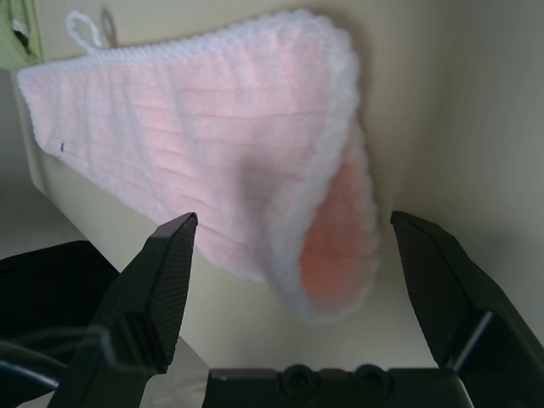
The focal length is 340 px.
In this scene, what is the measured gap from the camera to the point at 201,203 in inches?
8.11

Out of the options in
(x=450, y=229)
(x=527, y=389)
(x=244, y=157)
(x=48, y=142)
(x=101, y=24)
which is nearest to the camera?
(x=527, y=389)

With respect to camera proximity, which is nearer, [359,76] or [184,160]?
[359,76]

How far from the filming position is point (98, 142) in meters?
0.312

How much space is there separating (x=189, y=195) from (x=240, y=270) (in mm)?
59

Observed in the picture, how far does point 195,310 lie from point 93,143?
193 mm

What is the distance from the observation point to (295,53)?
0.425 feet

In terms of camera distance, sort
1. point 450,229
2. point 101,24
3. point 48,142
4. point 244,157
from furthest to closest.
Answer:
point 48,142
point 101,24
point 244,157
point 450,229

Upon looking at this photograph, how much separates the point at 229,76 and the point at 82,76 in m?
0.216

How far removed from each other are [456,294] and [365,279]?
56 mm

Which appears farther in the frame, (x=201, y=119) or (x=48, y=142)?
(x=48, y=142)

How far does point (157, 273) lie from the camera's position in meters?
0.088

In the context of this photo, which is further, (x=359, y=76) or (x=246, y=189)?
(x=246, y=189)

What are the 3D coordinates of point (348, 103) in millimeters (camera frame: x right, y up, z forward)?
(29, 36, 118)

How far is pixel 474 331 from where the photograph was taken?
79 mm

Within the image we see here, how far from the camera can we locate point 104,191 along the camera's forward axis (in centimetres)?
36.9

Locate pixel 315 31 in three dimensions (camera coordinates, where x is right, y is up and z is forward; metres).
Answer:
(0.018, 0.063, 0.121)

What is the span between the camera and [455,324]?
0.084 metres

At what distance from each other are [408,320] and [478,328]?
59 mm

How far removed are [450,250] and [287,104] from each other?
8.3 cm

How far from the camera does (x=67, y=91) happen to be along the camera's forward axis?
34.4 cm

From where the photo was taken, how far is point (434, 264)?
9.5cm

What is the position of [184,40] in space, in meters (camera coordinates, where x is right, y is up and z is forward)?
(-0.045, 0.090, 0.183)
